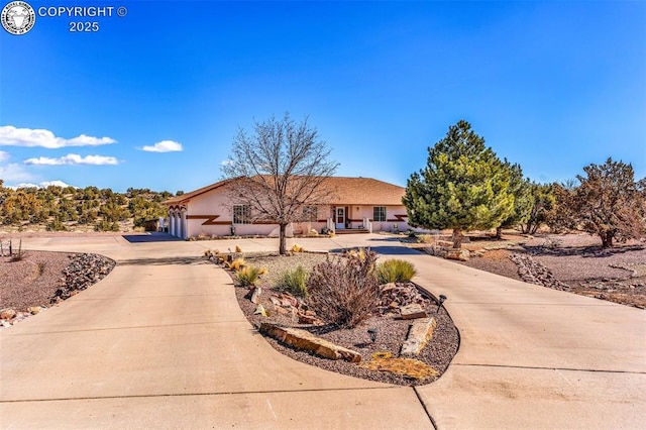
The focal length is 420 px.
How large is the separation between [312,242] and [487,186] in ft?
39.0

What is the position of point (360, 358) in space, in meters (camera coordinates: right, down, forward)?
(0.55, 2.09, 6.09)

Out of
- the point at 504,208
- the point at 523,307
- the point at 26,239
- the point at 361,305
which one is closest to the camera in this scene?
the point at 361,305

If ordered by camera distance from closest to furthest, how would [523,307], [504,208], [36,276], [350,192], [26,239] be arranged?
1. [523,307]
2. [36,276]
3. [504,208]
4. [26,239]
5. [350,192]

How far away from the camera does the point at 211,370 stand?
5.66 m

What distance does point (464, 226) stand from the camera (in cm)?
2077

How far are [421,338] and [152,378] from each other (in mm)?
4085

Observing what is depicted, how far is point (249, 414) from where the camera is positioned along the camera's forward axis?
4.50m

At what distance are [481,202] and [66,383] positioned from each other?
61.9 feet

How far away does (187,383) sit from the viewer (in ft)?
17.4

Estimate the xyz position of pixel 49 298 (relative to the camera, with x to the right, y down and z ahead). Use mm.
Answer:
(-7890, 2406, 12109)

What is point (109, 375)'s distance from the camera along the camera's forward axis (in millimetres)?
5559

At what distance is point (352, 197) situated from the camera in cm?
3762

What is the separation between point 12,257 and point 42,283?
225 inches

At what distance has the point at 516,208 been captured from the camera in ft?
90.4

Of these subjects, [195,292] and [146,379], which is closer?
[146,379]

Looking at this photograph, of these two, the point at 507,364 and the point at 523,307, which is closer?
the point at 507,364

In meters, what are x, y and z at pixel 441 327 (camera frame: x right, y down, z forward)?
(2.24, 2.13, 7.93)

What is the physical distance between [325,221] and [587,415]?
31034 mm

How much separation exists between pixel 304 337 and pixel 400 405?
2.23 m

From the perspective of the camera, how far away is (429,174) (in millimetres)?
21953

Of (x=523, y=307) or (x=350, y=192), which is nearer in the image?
(x=523, y=307)

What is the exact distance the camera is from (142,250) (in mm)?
21828
